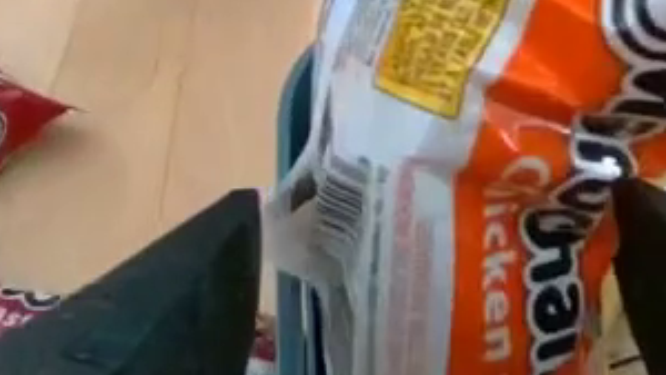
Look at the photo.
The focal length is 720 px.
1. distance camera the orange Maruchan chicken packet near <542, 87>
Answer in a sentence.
Its depth is about 7.9cm.
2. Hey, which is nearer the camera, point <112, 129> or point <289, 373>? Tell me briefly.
Closer: point <289, 373>
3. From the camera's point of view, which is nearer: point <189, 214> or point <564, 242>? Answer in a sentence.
The closer one is point <564, 242>.
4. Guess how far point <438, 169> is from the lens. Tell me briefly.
8.5cm or so.
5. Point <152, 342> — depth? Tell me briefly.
Depth: 6.6cm.
